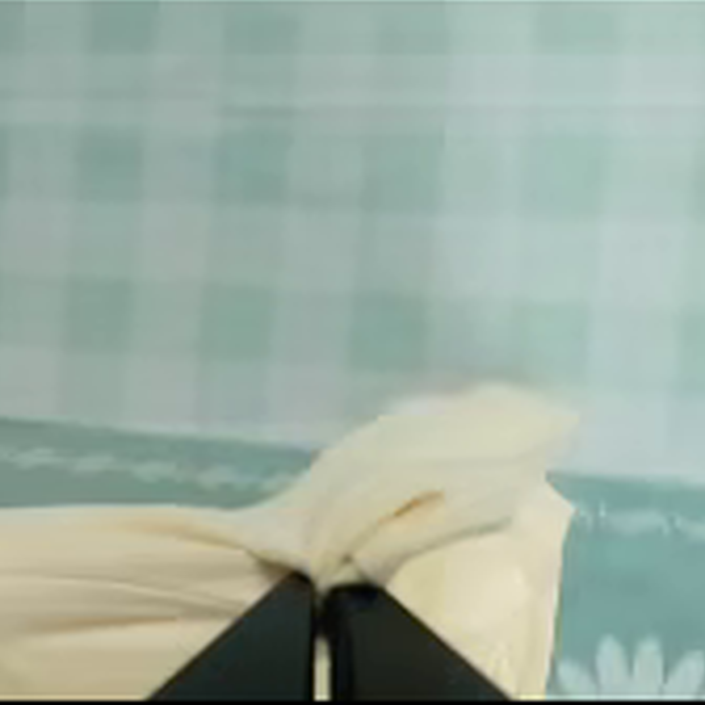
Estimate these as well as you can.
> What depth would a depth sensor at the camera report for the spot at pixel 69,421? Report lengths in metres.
approximately 0.520 meters
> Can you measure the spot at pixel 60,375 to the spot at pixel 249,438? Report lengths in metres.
approximately 0.112 meters
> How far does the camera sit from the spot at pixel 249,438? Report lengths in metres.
approximately 0.503 meters
